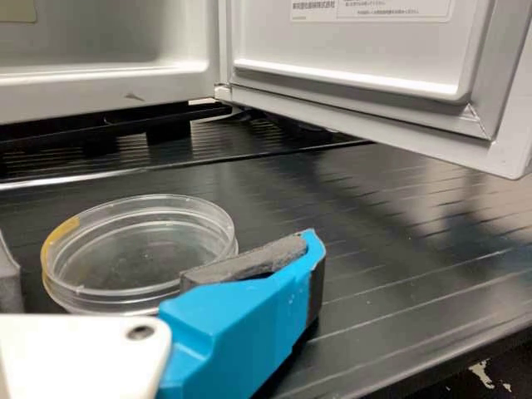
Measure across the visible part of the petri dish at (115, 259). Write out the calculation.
Actual span ≈ 9.3 cm
Edges: (42, 263), (237, 247)
Apparent span = √((237 - 42)² + (263 - 247)²) = 196 px
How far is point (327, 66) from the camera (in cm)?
32.0
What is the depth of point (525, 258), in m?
0.220
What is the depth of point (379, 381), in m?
0.143
